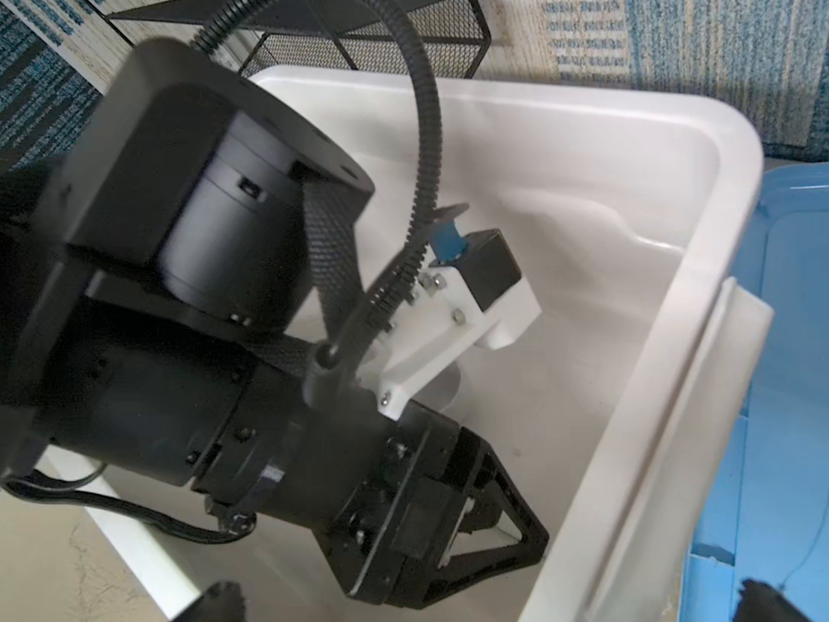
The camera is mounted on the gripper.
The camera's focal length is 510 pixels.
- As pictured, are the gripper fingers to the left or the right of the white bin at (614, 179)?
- Left
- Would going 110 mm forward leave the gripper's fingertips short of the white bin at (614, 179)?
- Yes
